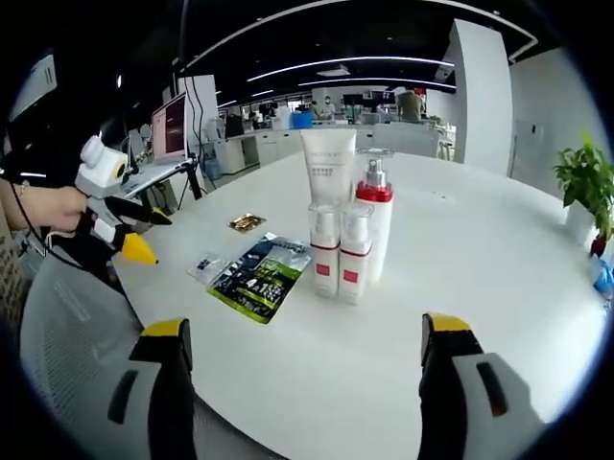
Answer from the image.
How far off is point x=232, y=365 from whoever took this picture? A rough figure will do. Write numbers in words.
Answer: Seventeen centimetres.
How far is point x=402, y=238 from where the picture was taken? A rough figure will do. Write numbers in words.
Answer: Thirty-two centimetres.
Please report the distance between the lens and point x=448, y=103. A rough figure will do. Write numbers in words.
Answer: Three hundred twenty-eight centimetres.
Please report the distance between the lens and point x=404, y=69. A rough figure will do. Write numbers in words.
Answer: Three hundred forty-three centimetres.
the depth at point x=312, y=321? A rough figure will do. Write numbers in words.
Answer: Twenty-one centimetres.
